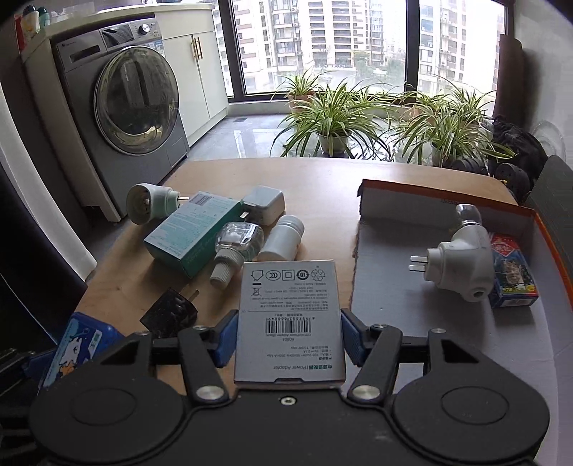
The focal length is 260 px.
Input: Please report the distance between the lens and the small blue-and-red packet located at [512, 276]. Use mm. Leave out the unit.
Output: 186
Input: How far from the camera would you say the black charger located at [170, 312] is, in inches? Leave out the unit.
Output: 8.0
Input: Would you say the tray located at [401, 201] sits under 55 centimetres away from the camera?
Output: Yes
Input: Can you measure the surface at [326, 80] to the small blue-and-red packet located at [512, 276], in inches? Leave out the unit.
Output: 65.0
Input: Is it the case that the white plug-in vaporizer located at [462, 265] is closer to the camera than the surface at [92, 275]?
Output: Yes
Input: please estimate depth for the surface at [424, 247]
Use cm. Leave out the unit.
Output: 24.4
